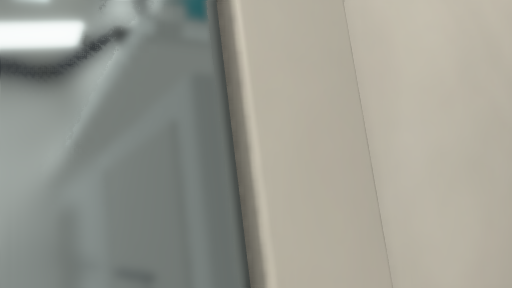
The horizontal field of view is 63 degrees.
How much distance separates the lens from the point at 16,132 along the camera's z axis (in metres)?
0.159

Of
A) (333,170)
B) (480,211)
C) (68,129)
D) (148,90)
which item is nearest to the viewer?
(68,129)

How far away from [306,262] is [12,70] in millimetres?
150

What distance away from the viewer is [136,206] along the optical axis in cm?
17.7

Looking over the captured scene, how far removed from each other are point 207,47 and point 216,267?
0.108 metres

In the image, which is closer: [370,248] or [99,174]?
[99,174]

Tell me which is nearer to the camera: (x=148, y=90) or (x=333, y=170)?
(x=148, y=90)

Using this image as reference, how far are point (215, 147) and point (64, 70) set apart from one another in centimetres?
7.4

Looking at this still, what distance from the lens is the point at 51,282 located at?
0.509 feet

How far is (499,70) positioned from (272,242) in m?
0.342

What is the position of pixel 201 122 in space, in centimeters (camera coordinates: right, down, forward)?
(-2.6, -1.0, 20.1)

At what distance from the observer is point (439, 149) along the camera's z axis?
0.333 m

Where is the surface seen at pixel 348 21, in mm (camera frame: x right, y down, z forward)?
(68, -91, 308)

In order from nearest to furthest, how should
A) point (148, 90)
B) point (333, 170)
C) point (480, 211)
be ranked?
point (148, 90), point (333, 170), point (480, 211)

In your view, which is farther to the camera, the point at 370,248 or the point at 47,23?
the point at 370,248

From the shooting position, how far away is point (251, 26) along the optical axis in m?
0.208

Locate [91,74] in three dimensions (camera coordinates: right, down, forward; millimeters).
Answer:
(-71, -30, 179)

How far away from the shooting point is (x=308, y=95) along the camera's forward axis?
21.8cm

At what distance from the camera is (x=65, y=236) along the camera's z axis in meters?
0.161

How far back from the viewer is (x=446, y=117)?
0.348 m

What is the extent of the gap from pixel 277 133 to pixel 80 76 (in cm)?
9.2

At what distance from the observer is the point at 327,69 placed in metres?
0.230

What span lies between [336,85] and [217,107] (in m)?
0.069
